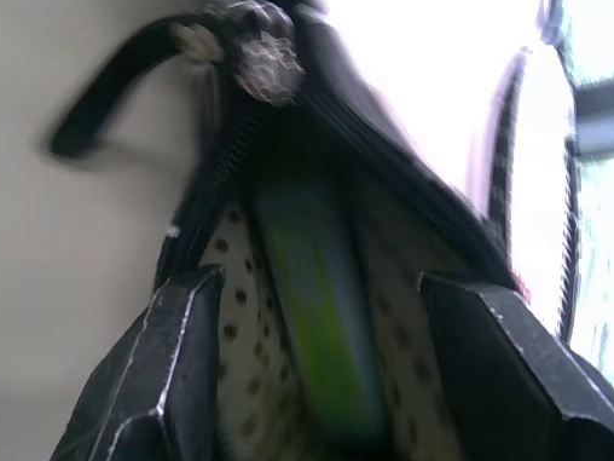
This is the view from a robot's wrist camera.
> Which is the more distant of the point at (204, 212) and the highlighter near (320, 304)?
The highlighter near (320, 304).
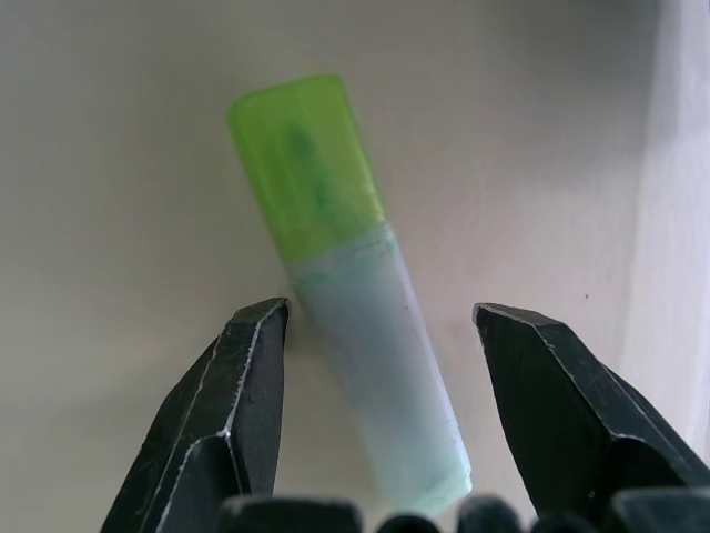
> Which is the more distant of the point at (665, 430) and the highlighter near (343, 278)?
The highlighter near (343, 278).
